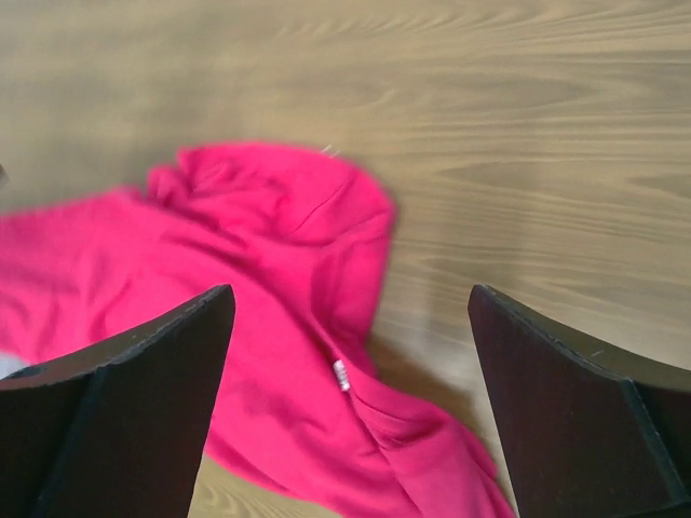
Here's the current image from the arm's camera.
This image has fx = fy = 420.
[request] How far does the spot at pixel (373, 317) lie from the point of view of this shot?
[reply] roughly 343 mm
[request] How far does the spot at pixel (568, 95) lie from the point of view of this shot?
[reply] roughly 317 mm
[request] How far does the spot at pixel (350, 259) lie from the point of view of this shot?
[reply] roughly 350 mm
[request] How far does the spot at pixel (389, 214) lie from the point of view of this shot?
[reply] roughly 345 mm
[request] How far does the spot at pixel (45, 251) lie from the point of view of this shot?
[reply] roughly 434 mm
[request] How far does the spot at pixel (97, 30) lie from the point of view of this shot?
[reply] roughly 534 mm
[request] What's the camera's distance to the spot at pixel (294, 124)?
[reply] roughly 403 mm
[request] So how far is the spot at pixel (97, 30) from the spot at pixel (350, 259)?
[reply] roughly 468 mm
